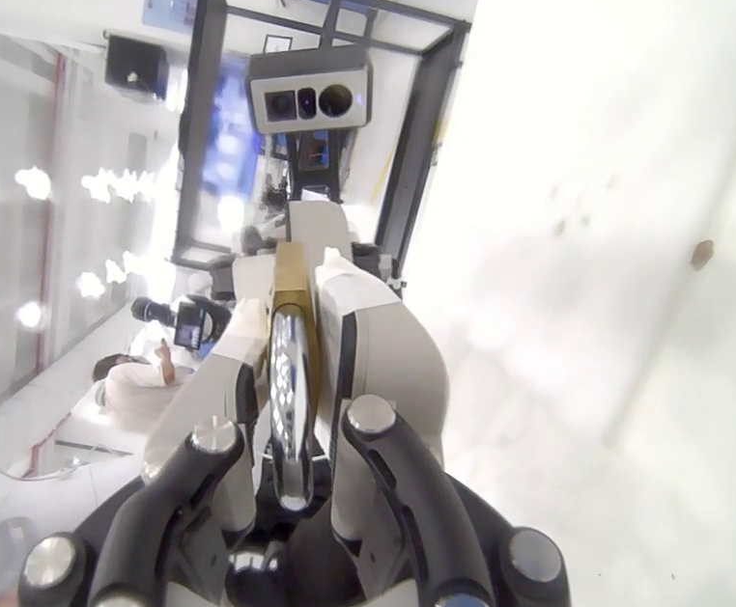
### In this picture, how far from the camera is the spot at pixel x=186, y=332? Don't use digits.
Two hundred fifty-six centimetres.

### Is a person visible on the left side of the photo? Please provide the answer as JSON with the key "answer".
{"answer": "yes"}

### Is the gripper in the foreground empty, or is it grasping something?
The gripper is grasping a shiny metal object.

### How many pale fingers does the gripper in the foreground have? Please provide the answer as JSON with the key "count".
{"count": 2}

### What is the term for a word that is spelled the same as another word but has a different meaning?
Such a word is called a homograph.

### Estimate depth: the lock at x=293, y=288. Don't use digits.
Twelve centimetres.

